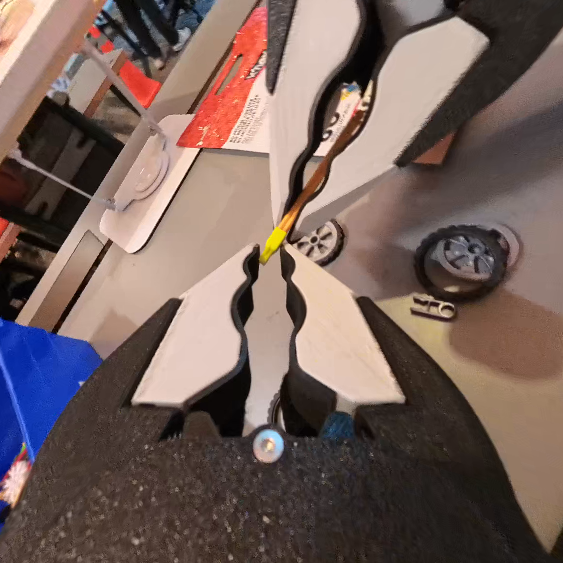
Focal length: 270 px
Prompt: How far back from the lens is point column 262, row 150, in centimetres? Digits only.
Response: 29.1

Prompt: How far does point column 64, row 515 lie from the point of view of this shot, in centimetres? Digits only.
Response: 4.3

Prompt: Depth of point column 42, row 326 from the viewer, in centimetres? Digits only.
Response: 43.5

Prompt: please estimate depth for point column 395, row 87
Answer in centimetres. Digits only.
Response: 9.3

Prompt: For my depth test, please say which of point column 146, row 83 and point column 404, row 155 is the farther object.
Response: point column 146, row 83

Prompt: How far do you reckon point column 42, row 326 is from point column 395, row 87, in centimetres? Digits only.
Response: 57.3

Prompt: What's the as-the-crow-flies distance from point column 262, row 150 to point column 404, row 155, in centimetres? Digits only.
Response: 22.3

